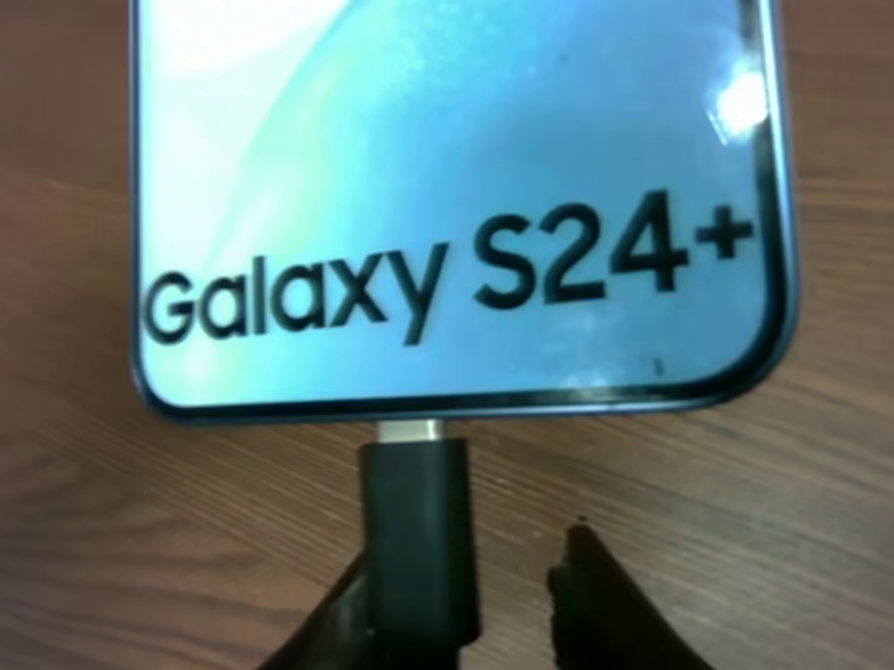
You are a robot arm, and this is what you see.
To point right at the phone, the image-frame shift for the gripper is up.
